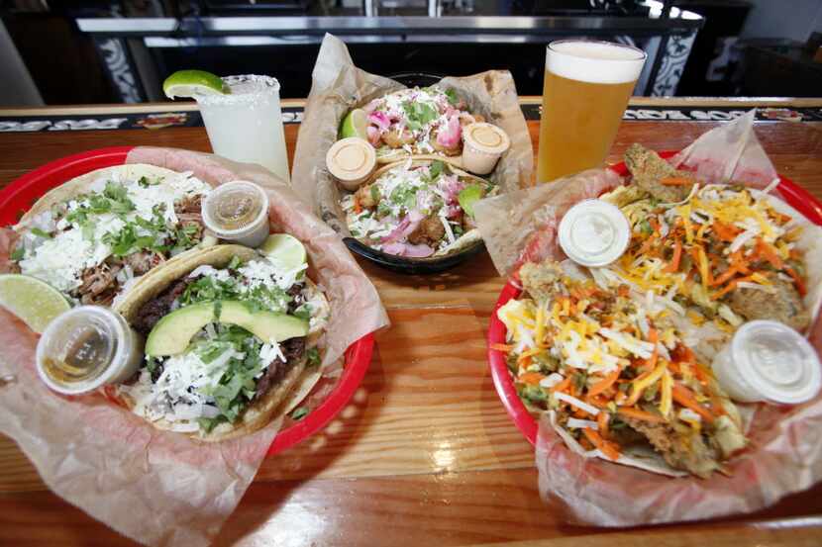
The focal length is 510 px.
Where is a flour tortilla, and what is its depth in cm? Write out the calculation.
Pixel: (257, 408)
Edge pixels: (162, 265), (275, 415)
Apparent size = √((275 − 162)² + (415 − 265)²) = 188 px
Physical size ≈ 13.0 cm
Distance from the camera = focal length × physical size ÷ apparent size = 510 × 13.0 ÷ 188 = 35.3 cm
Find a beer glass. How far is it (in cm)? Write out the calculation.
Pixel: (583, 103)
Edge pixels: (554, 179), (606, 42)
Apparent size = √((606 − 554)² + (179 − 42)²) = 147 px
Physical size ≈ 13.2 cm
Distance from the camera = focal length × physical size ÷ apparent size = 510 × 13.2 ÷ 147 = 45.8 cm
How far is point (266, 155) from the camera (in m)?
0.513
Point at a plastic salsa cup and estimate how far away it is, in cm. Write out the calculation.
Pixel: (87, 350)
Edge pixels: (36, 363), (142, 337)
Apparent size = √((142 − 36)² + (363 − 337)²) = 109 px
Physical size ≈ 6.8 cm
Distance from the camera = focal length × physical size ÷ apparent size = 510 × 6.8 ÷ 109 = 31.8 cm
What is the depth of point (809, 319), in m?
0.325
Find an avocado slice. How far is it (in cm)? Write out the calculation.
Pixel: (229, 314)
Edge pixels: (150, 333), (306, 321)
Apparent size = √((306 − 150)² + (333 − 321)²) = 156 px
Physical size ≈ 10.3 cm
Distance from the camera = focal length × physical size ÷ apparent size = 510 × 10.3 ÷ 156 = 33.7 cm
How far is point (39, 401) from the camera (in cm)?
30.2
